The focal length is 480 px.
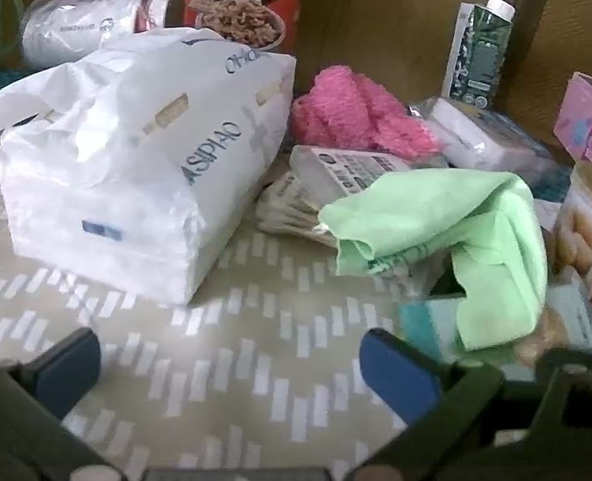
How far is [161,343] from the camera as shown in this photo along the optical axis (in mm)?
149

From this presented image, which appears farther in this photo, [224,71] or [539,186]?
[539,186]

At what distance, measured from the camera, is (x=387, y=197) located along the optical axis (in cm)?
18.0

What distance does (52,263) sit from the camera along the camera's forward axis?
16.7cm

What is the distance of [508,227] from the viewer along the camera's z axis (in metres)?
0.18

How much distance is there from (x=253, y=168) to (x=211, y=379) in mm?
90

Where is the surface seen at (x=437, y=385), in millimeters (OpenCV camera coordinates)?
(32, 32, 100)

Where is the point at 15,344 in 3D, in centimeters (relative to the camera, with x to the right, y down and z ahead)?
(-9.0, 3.5, 13.4)

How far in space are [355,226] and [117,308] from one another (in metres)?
0.09

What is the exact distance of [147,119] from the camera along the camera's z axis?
15.0cm

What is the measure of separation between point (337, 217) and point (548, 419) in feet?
0.36

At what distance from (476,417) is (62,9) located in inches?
16.01

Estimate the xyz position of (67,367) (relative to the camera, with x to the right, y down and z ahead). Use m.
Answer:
(-0.056, 0.032, 0.106)

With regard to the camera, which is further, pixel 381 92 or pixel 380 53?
pixel 380 53

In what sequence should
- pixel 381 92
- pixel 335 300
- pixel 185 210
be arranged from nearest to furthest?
1. pixel 185 210
2. pixel 335 300
3. pixel 381 92

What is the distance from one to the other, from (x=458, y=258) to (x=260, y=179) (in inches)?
3.62

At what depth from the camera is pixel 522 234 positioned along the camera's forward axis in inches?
7.08

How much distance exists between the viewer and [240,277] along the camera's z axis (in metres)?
0.18

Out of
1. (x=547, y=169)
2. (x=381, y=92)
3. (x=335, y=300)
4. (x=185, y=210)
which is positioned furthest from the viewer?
(x=547, y=169)

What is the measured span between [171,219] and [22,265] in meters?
0.07

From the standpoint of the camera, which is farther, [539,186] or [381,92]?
[539,186]

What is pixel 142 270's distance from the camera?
6.21 inches

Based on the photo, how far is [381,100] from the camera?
0.786 feet
